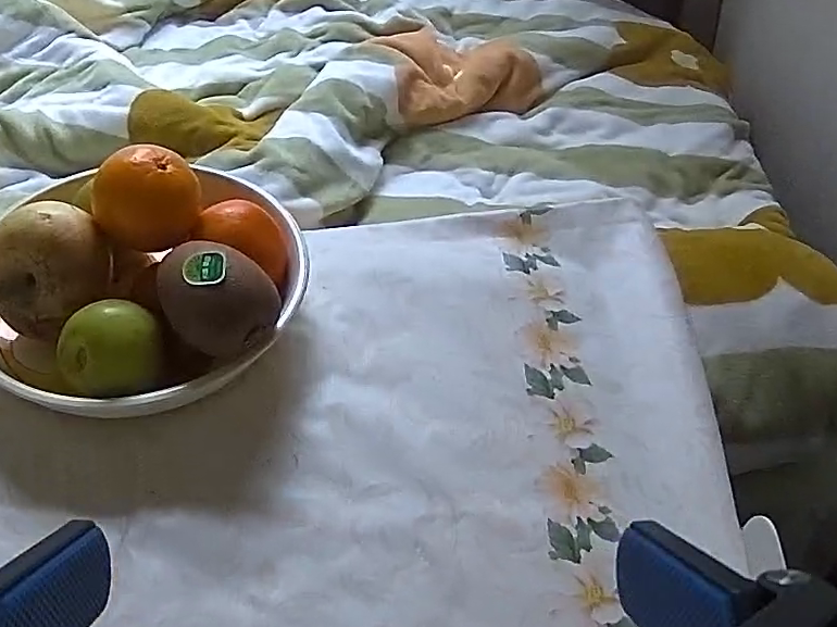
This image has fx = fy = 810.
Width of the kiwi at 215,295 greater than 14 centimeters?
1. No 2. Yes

1.

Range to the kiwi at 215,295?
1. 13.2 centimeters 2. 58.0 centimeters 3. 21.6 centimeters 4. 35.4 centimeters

4.

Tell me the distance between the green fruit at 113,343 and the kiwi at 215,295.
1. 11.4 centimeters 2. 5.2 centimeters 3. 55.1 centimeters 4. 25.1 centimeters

2.

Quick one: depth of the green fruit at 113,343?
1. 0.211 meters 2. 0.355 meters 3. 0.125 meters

2.

